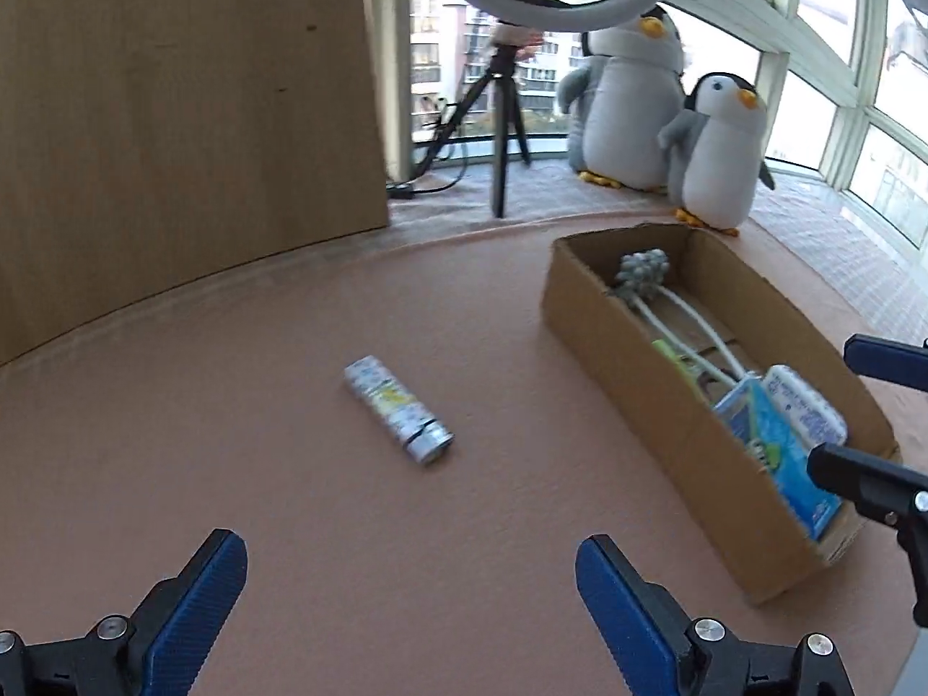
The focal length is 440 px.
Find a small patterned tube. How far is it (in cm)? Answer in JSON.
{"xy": [399, 411], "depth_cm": 25.1}
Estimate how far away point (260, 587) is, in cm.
19.6
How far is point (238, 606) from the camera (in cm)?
18.9
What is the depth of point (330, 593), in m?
0.195
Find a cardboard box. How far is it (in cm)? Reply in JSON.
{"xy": [626, 379], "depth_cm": 24.1}
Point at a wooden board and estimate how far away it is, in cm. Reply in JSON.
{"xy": [121, 133], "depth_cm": 25.6}
